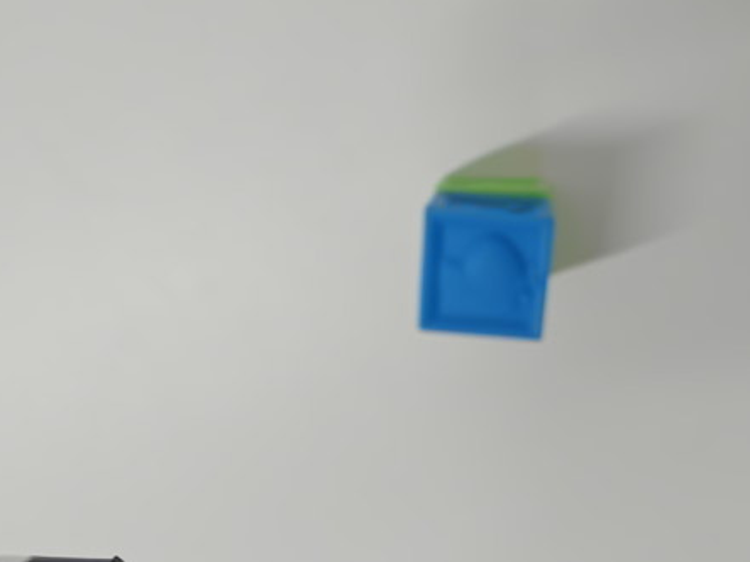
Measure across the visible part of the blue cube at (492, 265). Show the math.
Real size ≈ 5.3 cm
Opposite edges: (423, 261), (548, 269)
Size in pixels = √((548 − 423)² + (269 − 261)²) = 125 px
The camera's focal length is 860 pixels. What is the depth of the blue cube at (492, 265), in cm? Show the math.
Distance = focal length × real size / size in pixels = 860 × 5.3 / 125 = 36.5 cm
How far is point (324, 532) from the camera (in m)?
0.512
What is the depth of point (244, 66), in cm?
43.8
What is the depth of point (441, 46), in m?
0.434
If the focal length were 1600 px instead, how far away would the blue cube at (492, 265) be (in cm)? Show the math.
Distance = focal length × real size / size in pixels = 1600 × 5.3 / 125 = 67.8 cm
